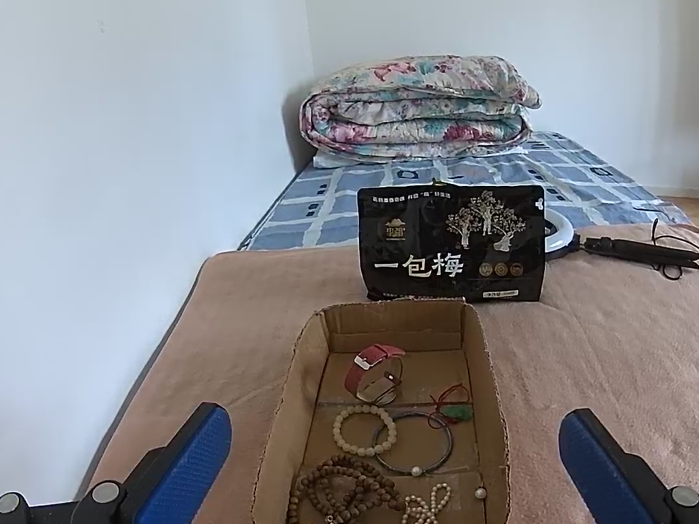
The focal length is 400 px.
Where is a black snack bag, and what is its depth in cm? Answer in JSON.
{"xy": [451, 251], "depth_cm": 50.0}
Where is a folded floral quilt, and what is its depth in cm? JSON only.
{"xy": [419, 102], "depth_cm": 111.6}
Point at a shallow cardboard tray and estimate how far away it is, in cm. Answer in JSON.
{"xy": [494, 405], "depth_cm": 30.5}
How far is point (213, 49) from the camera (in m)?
0.635
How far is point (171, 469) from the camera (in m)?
0.074
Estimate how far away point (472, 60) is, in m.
1.063
